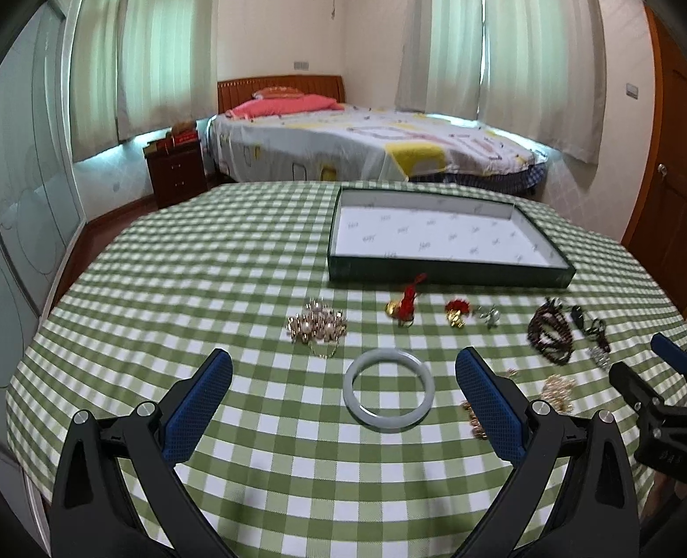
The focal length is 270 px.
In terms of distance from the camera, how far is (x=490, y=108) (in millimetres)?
1397

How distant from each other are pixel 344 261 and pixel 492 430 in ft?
0.73

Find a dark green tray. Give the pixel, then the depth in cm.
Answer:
(450, 275), 28.3 cm

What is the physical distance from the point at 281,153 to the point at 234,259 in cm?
80.3

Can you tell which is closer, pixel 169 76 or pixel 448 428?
pixel 448 428

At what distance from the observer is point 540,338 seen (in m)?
0.22

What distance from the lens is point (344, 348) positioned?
229mm

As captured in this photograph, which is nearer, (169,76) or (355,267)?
(355,267)

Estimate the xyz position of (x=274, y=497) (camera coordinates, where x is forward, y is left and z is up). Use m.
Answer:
(0.126, 0.044, -0.140)

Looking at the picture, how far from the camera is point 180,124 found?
62.78 inches

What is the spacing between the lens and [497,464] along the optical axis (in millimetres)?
136

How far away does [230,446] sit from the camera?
0.15 metres

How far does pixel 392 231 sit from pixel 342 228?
7.4 centimetres

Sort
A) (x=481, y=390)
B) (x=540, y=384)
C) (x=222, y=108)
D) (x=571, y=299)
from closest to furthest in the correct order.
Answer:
(x=481, y=390) < (x=540, y=384) < (x=571, y=299) < (x=222, y=108)

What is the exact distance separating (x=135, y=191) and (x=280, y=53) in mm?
1911

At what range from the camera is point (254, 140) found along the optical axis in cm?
116.7

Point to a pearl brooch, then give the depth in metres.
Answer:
[317,327], 0.234 metres

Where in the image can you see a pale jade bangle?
(388,394)

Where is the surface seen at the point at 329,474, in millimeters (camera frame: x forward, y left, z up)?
(142, 9, -127)

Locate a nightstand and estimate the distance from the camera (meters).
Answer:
(175, 172), 1.686 meters

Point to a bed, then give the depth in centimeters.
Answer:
(367, 142), 64.0 centimeters

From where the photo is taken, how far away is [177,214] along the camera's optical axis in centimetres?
46.1
